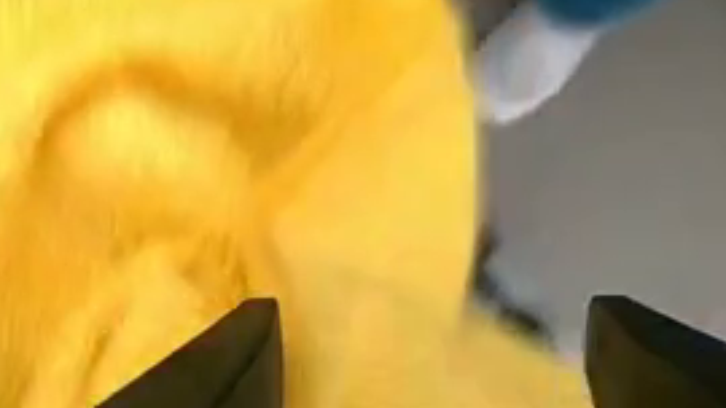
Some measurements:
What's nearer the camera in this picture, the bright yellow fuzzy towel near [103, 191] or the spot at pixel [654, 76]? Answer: the bright yellow fuzzy towel near [103, 191]
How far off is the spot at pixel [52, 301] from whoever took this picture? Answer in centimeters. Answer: 14.1 centimeters
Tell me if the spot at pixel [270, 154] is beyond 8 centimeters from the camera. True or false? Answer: true
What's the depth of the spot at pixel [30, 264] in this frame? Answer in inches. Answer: 5.5 inches
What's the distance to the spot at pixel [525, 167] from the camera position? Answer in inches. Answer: 8.1 inches
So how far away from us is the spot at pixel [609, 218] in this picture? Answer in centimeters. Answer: 21.2 centimeters
